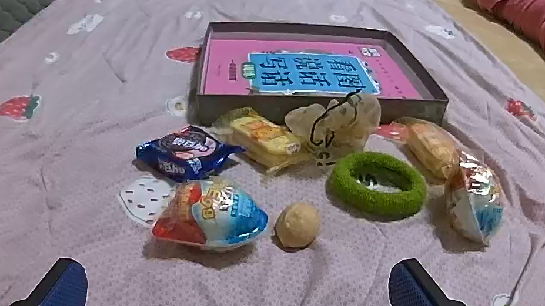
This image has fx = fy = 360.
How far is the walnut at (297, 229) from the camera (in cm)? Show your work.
Real size ≈ 3.4 cm
Opposite edges: (297, 202), (297, 247)
Apparent size = 247 - 202 = 45 px
Distance = focal length × real size / apparent size = 360 × 3.4 / 45 = 27.2 cm
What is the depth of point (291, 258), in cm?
25.0
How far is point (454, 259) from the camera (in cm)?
23.4
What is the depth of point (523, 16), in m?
0.72
